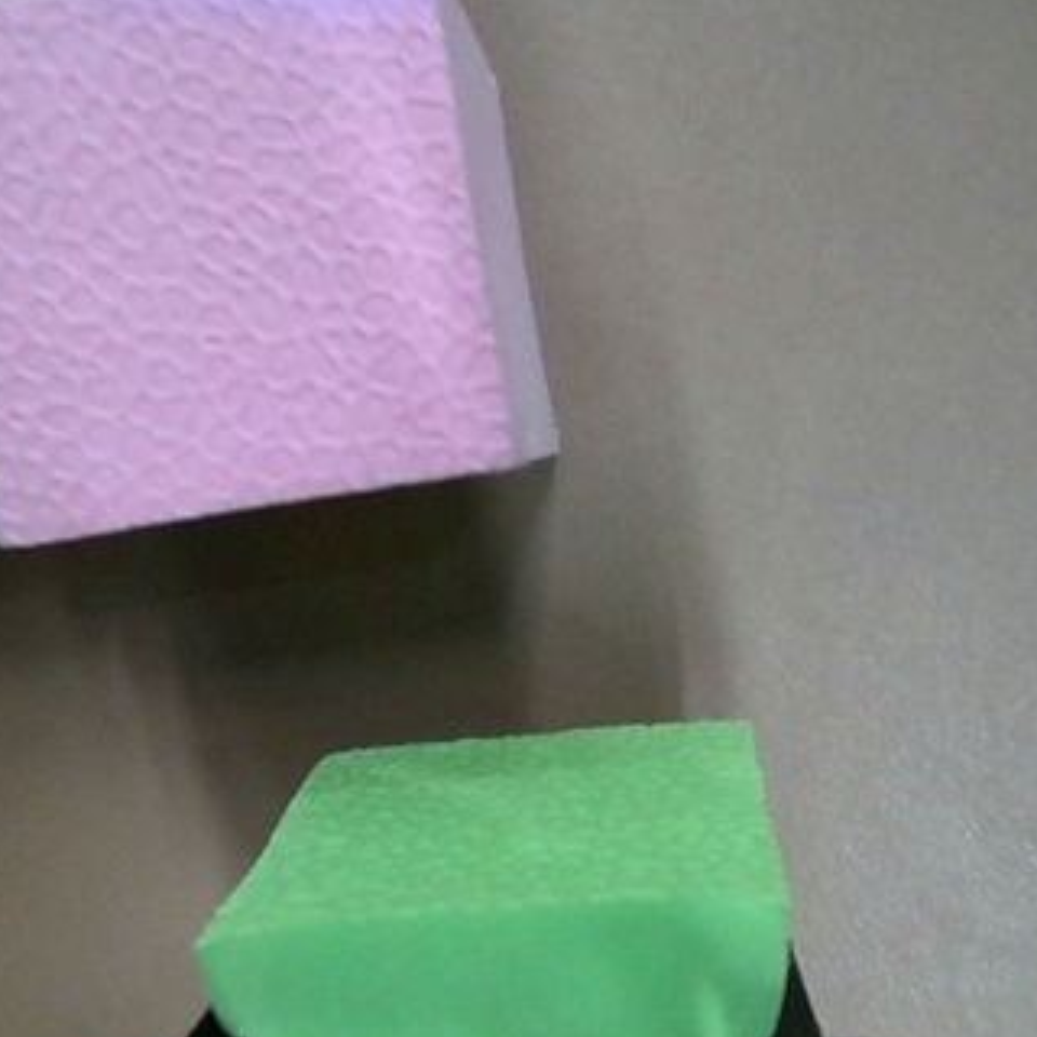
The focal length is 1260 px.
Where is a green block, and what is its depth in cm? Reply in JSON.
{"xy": [494, 964], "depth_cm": 11.8}
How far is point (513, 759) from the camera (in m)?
0.160
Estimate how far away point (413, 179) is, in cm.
13.7
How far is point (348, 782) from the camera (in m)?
0.157
